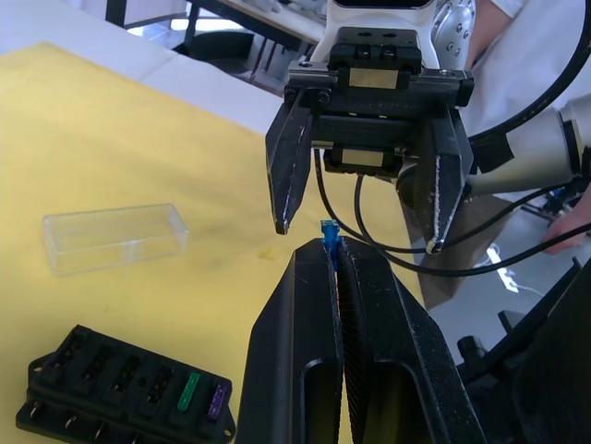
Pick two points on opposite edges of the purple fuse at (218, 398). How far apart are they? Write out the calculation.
True size ≈ 1.9 cm
Endpoints: (211, 420), (223, 384)
Apparent size = √((223 − 211)² + (420 − 384)²) = 38 px
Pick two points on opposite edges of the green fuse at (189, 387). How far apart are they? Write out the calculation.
True size ≈ 2.0 cm
Endpoints: (181, 411), (195, 373)
Apparent size = √((195 − 181)² + (411 − 373)²) = 40 px
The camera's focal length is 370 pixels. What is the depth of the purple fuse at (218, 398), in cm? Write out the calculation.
Distance = focal length × true size ÷ apparent size = 370 × 1.9 ÷ 38 = 18.5 cm
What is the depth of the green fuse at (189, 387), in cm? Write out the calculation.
Distance = focal length × true size ÷ apparent size = 370 × 2.0 ÷ 40 = 18.5 cm
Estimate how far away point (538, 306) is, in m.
0.467
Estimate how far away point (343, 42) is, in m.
0.148
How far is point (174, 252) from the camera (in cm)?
28.5
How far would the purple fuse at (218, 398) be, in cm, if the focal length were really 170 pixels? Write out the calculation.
Distance = focal length × true size ÷ apparent size = 170 × 1.9 ÷ 38 = 8.5 cm
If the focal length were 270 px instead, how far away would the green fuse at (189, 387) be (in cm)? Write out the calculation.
Distance = focal length × true size ÷ apparent size = 270 × 2.0 ÷ 40 = 13.5 cm
